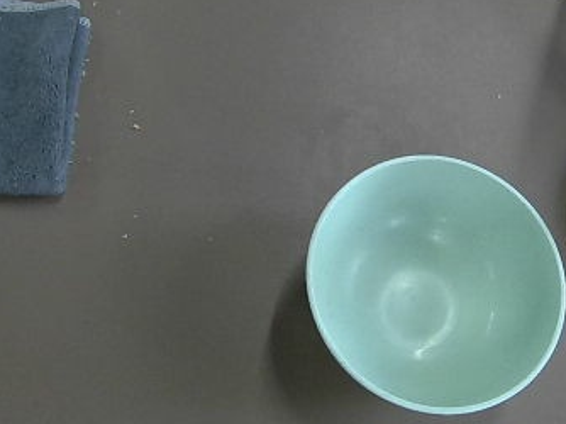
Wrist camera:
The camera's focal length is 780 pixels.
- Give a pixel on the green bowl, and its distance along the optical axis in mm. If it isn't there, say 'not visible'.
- (x=436, y=284), 436 mm
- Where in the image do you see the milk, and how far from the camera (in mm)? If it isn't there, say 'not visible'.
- not visible
